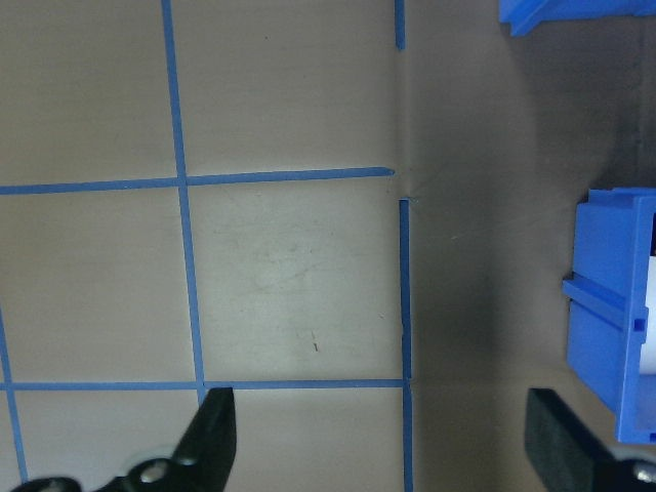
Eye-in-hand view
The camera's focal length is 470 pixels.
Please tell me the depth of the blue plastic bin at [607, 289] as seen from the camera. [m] 0.431 metres.
